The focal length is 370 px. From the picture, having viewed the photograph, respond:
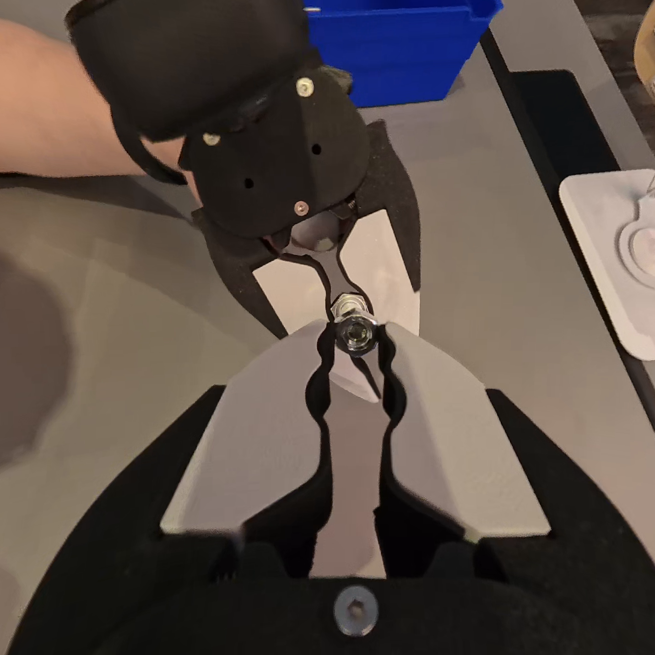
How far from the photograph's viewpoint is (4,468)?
11.05 inches

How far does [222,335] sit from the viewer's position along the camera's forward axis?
32.7 cm

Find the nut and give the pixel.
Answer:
[344, 306]

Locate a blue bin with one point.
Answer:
[394,9]

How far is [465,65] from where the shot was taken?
0.469 meters

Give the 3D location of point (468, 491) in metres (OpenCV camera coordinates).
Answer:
(0.027, 0.031, 0.064)

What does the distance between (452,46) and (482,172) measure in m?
0.121

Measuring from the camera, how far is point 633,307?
1.211ft

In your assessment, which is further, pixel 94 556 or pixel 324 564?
pixel 324 564

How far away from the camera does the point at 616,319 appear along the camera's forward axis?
0.361 m

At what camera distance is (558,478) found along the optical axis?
66 millimetres

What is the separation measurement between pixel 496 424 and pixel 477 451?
0.034 feet

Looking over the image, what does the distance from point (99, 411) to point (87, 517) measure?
0.272 metres

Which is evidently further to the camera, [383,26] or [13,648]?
[383,26]

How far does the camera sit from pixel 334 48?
349 mm

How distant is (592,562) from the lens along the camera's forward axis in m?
0.052

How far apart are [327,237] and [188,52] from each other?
0.117 metres

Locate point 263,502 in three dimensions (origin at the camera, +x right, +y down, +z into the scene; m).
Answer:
(-0.011, 0.032, 0.065)

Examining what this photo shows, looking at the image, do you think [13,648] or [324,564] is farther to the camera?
[324,564]
